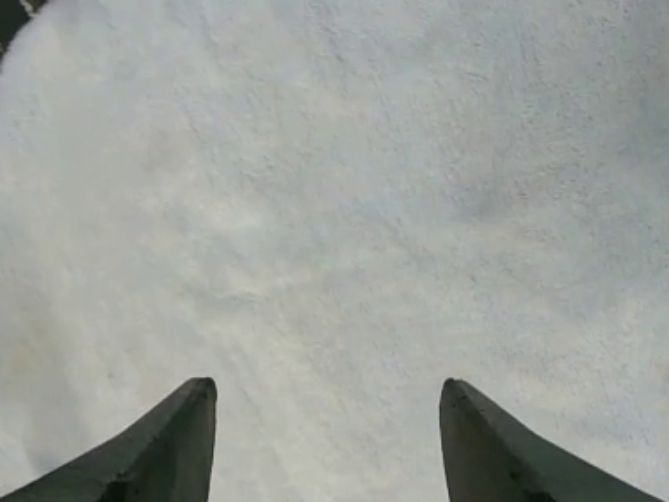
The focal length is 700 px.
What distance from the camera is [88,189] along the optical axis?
1.297ft

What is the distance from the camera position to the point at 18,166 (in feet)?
1.415

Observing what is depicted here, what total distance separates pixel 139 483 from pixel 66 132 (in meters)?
0.342

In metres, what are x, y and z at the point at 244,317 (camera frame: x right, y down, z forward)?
(-0.045, 0.034, 0.347)

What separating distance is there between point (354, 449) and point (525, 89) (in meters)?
0.181

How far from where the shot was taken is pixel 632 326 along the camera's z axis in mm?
234

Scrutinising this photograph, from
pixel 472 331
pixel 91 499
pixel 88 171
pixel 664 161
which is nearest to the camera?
pixel 91 499

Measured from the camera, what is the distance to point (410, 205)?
0.274 meters

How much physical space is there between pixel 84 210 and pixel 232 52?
151mm

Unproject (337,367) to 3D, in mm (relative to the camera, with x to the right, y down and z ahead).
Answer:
(1, 54, 318)

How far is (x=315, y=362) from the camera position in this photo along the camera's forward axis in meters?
0.325

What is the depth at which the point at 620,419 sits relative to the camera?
0.802ft

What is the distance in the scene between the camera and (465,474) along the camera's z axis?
0.393ft

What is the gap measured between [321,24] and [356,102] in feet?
0.109

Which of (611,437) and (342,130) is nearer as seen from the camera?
(611,437)

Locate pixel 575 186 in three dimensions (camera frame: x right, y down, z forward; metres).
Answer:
(0.080, -0.021, 0.234)

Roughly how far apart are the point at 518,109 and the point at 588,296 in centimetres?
6.8

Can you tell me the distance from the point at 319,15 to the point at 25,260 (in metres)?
0.284

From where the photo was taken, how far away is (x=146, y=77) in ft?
1.126

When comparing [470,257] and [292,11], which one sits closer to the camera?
[470,257]

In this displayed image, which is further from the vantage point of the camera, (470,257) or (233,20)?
(233,20)

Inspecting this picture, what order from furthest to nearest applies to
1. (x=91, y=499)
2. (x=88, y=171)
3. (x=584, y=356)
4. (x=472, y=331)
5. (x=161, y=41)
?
(x=88, y=171), (x=161, y=41), (x=472, y=331), (x=584, y=356), (x=91, y=499)

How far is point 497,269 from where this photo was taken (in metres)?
0.258
